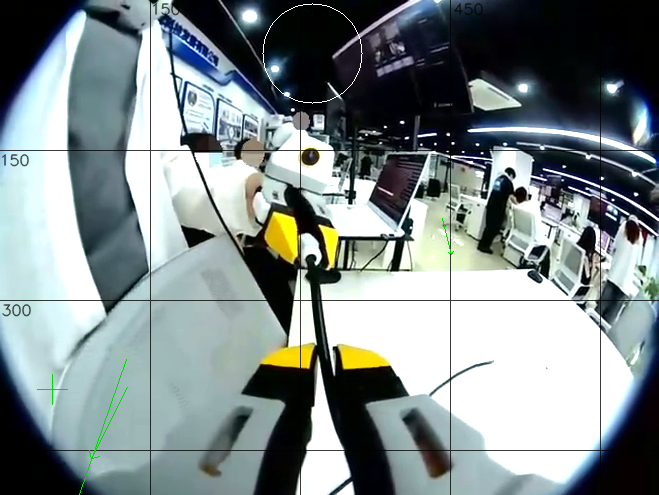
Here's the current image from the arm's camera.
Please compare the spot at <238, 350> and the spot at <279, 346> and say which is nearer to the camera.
the spot at <238, 350>
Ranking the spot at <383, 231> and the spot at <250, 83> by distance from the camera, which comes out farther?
the spot at <250, 83>
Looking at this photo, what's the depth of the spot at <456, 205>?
3970 mm
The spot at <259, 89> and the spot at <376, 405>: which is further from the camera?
the spot at <259, 89>
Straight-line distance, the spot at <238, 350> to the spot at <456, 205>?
4775 mm
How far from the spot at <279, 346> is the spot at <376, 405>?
371 mm
